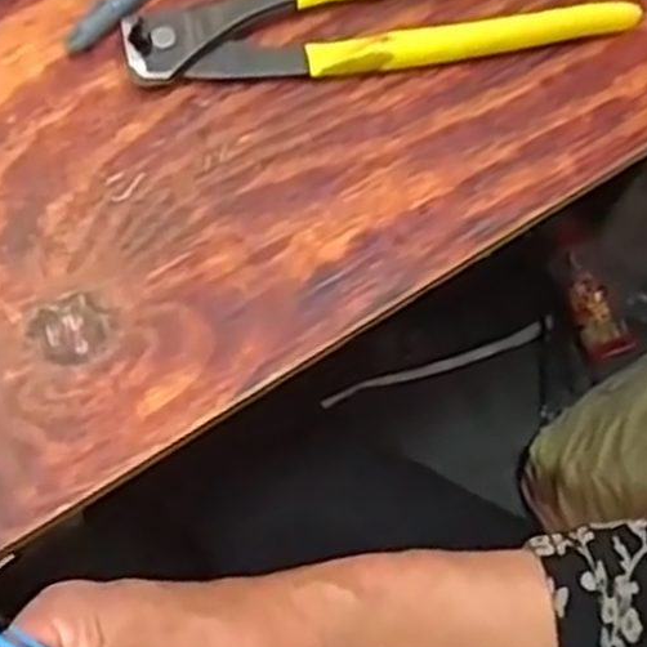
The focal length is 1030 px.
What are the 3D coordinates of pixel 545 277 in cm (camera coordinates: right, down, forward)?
(25.6, -5.2, 119.5)

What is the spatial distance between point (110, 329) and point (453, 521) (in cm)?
32.1

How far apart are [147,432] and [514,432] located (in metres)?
0.89

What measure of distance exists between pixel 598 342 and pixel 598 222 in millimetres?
139

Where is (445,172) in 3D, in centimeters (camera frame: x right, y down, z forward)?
(4.8, -6.0, 41.4)

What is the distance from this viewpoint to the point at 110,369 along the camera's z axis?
0.38m

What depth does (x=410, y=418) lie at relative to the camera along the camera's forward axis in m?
1.19

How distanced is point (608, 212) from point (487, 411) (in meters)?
0.27

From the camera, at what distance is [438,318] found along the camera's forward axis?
118.9cm

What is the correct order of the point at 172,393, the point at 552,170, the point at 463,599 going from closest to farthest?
the point at 463,599, the point at 172,393, the point at 552,170

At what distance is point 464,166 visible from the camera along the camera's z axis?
415mm

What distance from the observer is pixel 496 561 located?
0.35 metres

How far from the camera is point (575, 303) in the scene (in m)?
1.19

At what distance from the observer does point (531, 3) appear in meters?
0.44

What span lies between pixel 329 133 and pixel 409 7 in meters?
0.07

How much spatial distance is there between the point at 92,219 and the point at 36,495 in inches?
4.30

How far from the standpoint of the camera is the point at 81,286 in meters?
0.39

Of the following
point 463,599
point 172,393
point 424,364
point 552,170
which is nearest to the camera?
point 463,599

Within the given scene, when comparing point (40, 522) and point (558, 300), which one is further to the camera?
point (558, 300)

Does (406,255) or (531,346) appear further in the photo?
(531,346)

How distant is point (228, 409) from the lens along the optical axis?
0.38m

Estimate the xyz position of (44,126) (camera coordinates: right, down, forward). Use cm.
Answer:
(-11.2, -7.8, 41.2)
